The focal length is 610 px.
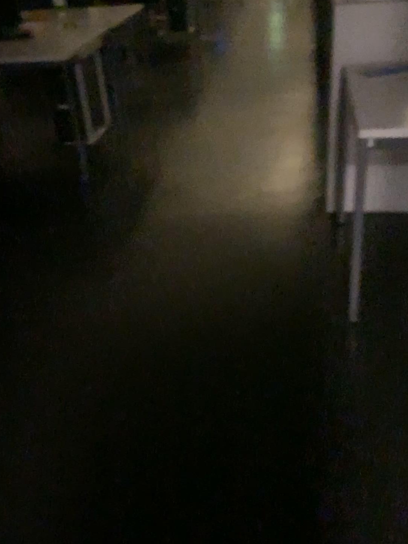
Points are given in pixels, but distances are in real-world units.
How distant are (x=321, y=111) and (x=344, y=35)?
1.66 metres

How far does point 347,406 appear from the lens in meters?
1.89

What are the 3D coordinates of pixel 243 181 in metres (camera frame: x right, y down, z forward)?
(0.22, -0.50, 3.37)

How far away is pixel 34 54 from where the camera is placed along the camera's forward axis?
3332 mm

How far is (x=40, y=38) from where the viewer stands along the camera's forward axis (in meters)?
3.70

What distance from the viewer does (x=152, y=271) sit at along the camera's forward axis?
2.62 meters

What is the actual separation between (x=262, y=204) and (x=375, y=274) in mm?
839

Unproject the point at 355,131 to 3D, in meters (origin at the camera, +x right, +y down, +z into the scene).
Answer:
(0.49, -0.46, 1.96)

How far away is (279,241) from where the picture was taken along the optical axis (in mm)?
2786

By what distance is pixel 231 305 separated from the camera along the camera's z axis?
238cm

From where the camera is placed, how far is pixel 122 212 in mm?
3151

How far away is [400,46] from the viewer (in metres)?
2.52

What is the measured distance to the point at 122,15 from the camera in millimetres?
4284

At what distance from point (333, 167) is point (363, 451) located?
186 centimetres

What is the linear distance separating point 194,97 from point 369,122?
3.07 m

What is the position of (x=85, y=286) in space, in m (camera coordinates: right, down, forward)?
(-0.50, 0.06, 2.56)

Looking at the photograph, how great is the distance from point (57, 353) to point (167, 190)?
1.41m
